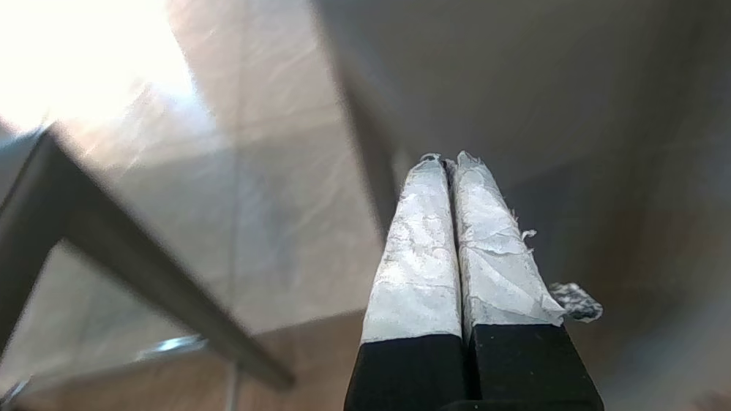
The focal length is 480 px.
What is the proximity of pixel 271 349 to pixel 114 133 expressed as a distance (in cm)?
90.0

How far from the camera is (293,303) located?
0.934 metres

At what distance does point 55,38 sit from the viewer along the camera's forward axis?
188.8 cm

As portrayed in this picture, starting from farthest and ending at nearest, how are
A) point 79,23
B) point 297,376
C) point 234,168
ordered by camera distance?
point 79,23, point 234,168, point 297,376

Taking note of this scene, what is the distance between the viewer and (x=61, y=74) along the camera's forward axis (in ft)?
5.584

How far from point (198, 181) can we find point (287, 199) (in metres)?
0.255

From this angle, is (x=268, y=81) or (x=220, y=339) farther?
(x=268, y=81)

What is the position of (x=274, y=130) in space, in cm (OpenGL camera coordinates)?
(-24.0, 20.4, -130.2)

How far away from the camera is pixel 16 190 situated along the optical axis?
1.137 feet

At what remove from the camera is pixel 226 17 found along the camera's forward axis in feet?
5.853

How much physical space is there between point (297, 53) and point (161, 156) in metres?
0.542

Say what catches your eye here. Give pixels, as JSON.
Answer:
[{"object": "backrest", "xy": [593, 76]}]

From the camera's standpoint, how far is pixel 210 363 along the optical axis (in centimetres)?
89.0

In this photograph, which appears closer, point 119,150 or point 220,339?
point 220,339

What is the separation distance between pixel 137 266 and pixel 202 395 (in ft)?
1.575

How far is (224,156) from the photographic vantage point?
1263 mm

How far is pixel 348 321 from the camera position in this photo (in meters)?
0.894

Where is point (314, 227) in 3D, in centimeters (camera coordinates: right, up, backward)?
(-10.8, -4.8, -105.1)
